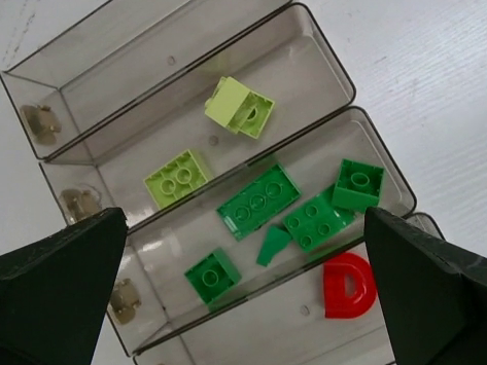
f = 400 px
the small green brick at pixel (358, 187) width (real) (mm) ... 31
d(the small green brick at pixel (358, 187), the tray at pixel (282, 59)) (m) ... 0.122
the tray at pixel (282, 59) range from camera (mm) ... 327
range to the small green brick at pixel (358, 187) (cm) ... 28.4
